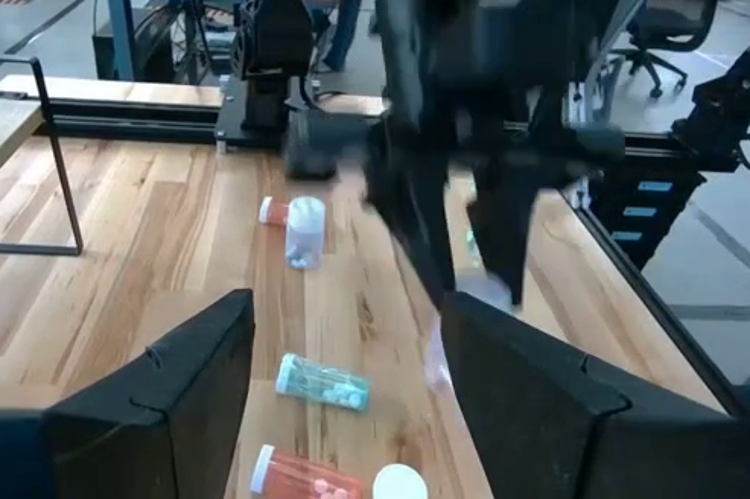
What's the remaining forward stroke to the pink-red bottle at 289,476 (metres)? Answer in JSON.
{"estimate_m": 0.136}
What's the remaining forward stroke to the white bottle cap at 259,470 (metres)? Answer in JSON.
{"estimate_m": 0.132}
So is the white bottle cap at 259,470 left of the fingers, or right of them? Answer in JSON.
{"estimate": "left"}
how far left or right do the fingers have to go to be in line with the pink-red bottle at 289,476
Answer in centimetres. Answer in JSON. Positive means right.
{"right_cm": -2.4}
